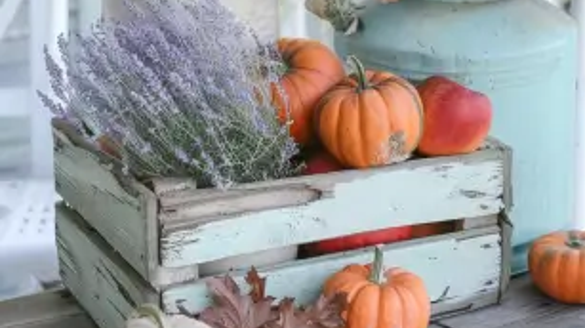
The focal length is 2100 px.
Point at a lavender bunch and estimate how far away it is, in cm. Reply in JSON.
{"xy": [176, 92], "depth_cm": 175.2}
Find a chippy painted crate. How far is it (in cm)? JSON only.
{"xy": [275, 214], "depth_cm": 173.2}
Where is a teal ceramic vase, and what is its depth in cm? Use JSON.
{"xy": [500, 69], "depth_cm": 193.3}
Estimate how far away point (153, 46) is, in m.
1.772
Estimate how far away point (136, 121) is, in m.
1.759
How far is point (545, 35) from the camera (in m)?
1.961
